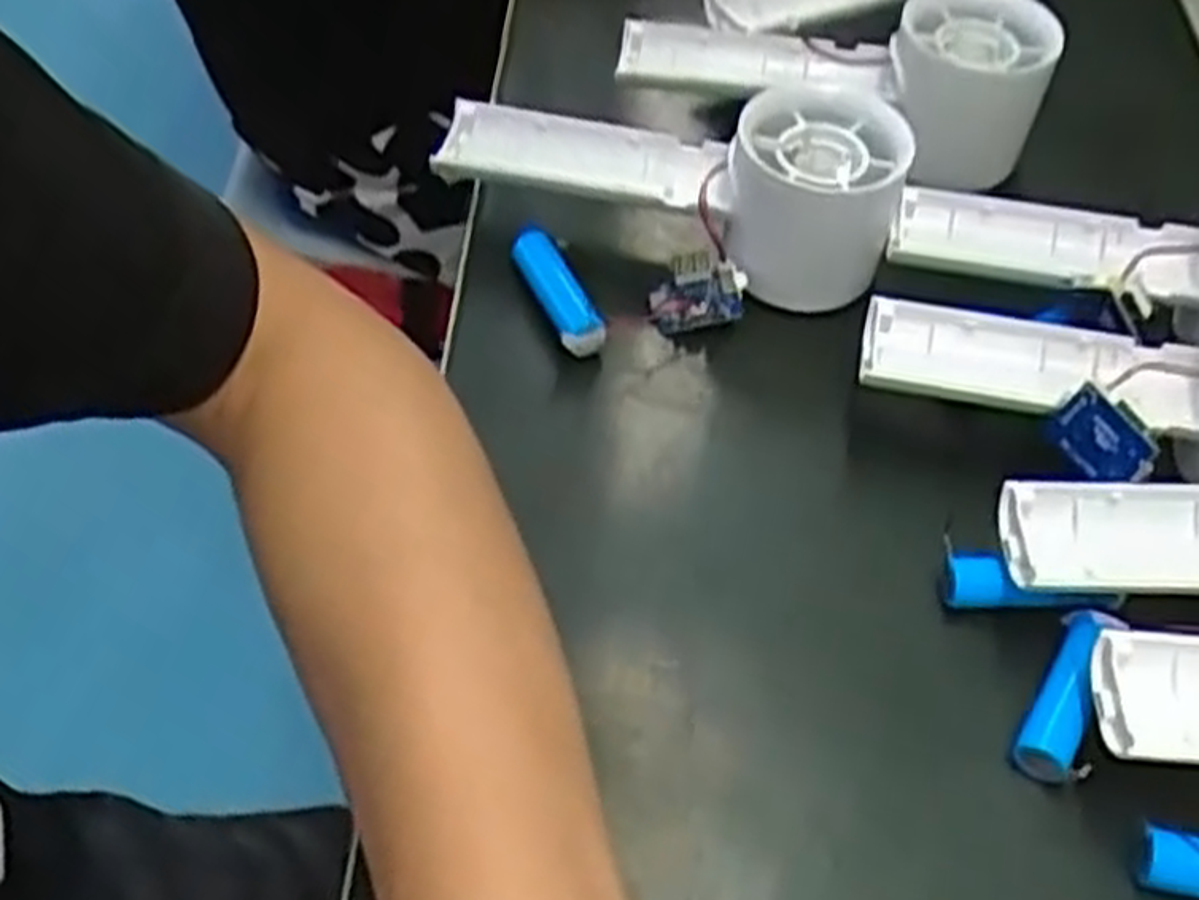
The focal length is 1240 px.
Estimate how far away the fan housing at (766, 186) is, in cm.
43.5
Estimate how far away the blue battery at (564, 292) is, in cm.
42.2
